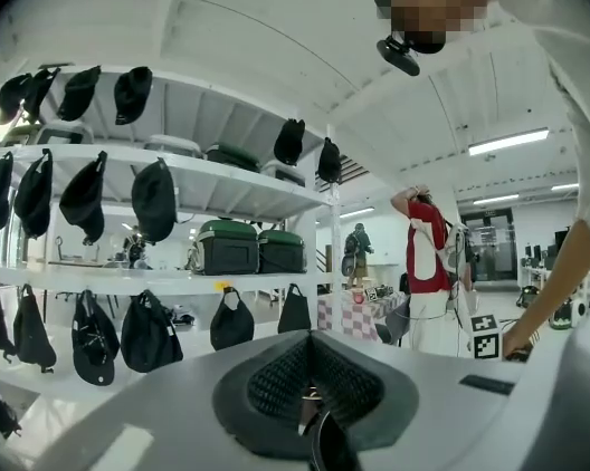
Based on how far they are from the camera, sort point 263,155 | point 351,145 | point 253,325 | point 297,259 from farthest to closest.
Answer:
point 351,145
point 263,155
point 297,259
point 253,325

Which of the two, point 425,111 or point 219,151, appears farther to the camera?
point 425,111

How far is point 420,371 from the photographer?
44 mm

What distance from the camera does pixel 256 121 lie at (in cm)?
86.1

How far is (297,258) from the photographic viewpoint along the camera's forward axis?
37.96 inches

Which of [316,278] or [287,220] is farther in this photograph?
[287,220]

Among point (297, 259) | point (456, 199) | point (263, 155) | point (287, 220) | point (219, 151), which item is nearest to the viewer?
point (219, 151)

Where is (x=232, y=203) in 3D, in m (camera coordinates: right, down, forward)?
(-0.378, -0.197, 1.004)

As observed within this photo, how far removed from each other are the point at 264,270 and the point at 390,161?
320.1 cm

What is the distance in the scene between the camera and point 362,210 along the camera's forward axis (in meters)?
4.66

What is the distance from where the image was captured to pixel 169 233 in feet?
1.52

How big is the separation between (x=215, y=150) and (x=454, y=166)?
3696 millimetres

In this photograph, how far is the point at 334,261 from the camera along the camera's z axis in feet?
2.91

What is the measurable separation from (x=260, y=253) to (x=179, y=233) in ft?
13.87

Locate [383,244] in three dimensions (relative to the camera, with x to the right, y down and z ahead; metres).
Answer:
(2.377, 0.232, 4.179)

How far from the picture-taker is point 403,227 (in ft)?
12.63

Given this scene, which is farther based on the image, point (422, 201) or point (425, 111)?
point (425, 111)

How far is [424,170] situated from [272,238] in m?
3.45

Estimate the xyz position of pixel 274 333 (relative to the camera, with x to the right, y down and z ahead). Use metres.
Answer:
(-0.146, 0.655, 1.027)

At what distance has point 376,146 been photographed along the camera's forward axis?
2467 millimetres

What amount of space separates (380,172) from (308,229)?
2412 millimetres

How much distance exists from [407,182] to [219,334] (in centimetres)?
392.5

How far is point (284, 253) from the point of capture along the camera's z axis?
0.93 meters
